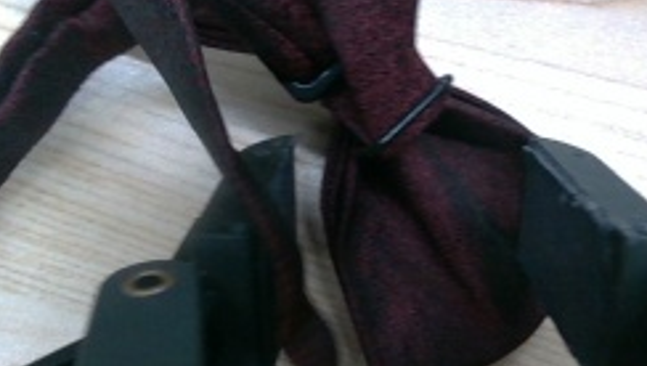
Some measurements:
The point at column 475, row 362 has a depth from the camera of 3.9 in.
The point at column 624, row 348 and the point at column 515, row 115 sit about 2.1 in from each other.
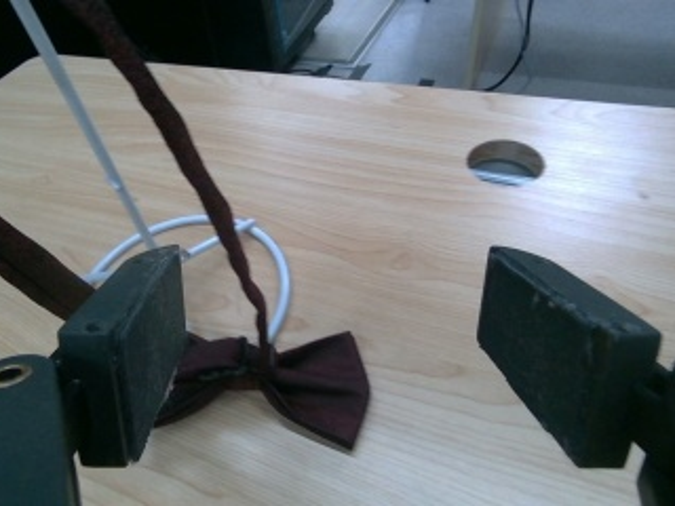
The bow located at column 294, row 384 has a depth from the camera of 8.6 in.
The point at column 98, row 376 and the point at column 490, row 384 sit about 7.8 in from each other.
